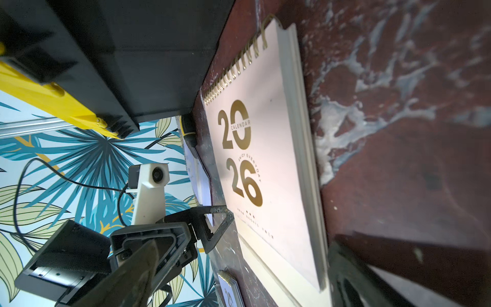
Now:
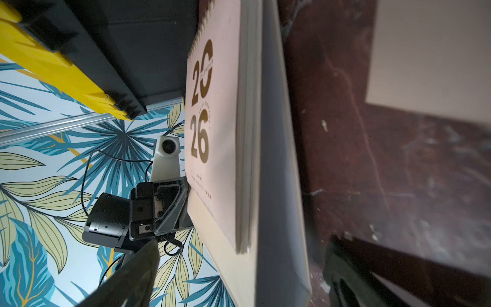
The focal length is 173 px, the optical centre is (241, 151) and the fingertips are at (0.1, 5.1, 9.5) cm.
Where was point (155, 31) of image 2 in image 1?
[169, 59]
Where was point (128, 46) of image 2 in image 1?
[133, 72]
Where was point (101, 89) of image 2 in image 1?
[93, 112]
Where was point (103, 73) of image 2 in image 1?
[99, 98]
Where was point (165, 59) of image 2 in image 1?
[172, 83]
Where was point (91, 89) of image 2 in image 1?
[81, 113]
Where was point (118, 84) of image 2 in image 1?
[114, 107]
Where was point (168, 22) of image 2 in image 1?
[185, 52]
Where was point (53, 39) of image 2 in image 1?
[44, 69]
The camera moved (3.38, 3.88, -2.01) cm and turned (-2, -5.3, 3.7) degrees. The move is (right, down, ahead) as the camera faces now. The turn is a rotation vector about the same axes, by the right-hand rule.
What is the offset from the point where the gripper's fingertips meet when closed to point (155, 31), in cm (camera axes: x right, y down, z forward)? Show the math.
Same point in image 1: (169, 59)
Lens distortion: small, but non-square pixels can throw off triangulation
Estimated depth: about 18.9 cm
Right of the camera: about -9.4 cm
Down from the camera: about -12.2 cm
Offset = (right, down, depth) - fingertips = (-9.4, -12.2, 18.9) - (0.1, 5.1, 9.5) = (-9.5, -17.3, 9.4) cm
If I closed now, would that point be between the fingertips? no
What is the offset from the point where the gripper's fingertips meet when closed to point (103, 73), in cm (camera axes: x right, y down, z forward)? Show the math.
Same point in image 1: (99, 98)
Lens distortion: small
Without the rotation = (99, 98) rotated by (2, 5.3, -3.7) degrees = (120, 103)
Shift in y = 103 - 73 = 30 px
Pixels from centre = 103 - 151 = -48 px
Depth = (focal length * move down - pixels from centre * move ahead) / shift = (173 * 3.88 - (-48) * (-2.01)) / 30 = (671.24 - 96.48) / 30 = 574.76 / 30 = 19.2 cm
Right of the camera: about -15.4 cm
Down from the camera: about -8.1 cm
Offset = (right, down, depth) - fingertips = (-15.4, -8.1, 19.2) - (0.1, 5.1, 9.5) = (-15.5, -13.2, 9.7) cm
If I closed now, would that point be between the fingertips? no
